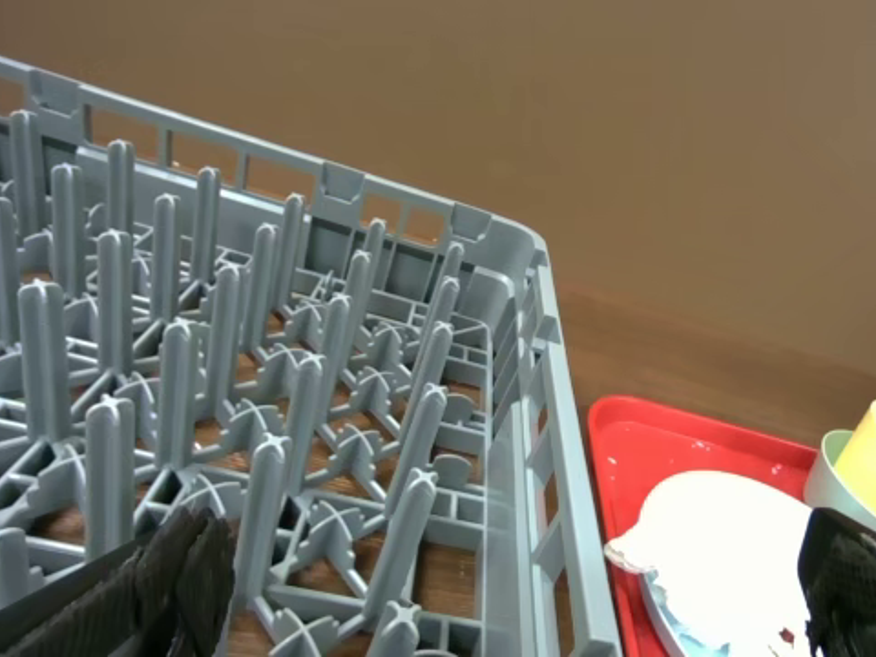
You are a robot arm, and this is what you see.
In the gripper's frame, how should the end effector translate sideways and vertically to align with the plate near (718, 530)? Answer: Move 12.4 cm right and 19.9 cm down.
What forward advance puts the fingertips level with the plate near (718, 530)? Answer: It's 20.2 cm.
